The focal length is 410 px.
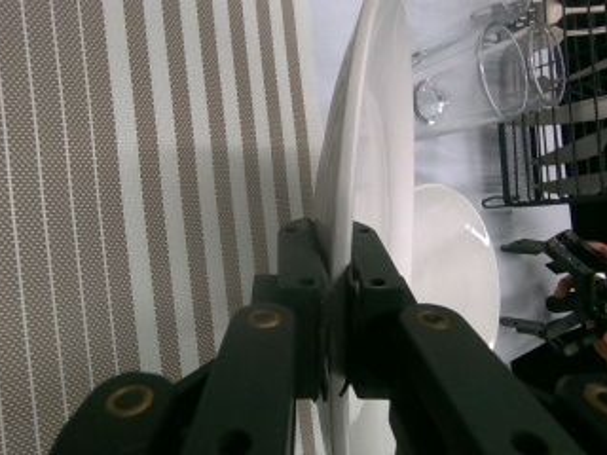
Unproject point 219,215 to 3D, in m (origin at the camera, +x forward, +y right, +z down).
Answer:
(0.253, -0.053, -0.008)

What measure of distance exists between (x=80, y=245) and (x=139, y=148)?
0.061 metres

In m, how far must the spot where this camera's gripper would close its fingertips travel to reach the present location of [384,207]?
0.098

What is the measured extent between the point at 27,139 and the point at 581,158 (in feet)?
1.495

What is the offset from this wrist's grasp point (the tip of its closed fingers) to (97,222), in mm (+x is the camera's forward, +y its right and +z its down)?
(94, -111, -10)

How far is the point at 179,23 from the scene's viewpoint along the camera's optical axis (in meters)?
0.243

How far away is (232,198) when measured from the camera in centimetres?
26.1

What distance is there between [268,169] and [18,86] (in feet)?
0.486

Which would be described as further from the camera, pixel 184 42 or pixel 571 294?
pixel 571 294

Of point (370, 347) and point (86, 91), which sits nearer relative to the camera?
point (370, 347)

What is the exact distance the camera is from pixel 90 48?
209 mm

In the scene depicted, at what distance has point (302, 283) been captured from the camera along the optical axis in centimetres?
8.3

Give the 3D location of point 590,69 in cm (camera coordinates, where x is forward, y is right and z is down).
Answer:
(39.0, 26.4, -14.6)

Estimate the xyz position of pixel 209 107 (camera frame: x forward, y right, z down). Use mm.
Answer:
(253, -59, -75)

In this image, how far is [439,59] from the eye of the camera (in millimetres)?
278

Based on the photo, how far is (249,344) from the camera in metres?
0.064

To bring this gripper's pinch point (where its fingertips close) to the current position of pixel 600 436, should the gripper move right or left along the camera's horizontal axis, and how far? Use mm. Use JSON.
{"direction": "right", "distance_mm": 32}

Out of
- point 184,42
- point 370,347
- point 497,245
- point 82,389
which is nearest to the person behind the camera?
point 370,347

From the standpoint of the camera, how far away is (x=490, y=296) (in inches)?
16.79

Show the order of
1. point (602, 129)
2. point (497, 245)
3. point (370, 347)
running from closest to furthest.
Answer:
point (370, 347) < point (602, 129) < point (497, 245)

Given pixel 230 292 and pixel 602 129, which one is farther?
pixel 602 129

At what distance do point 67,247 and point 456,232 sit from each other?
33.4 cm

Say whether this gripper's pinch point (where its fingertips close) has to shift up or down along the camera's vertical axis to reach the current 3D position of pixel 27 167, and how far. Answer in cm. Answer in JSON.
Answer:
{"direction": "up", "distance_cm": 3.6}

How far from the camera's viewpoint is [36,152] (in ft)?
0.629

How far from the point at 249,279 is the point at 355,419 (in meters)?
0.127

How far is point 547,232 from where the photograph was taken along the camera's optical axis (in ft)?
1.900

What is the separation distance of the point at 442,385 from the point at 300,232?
63 millimetres
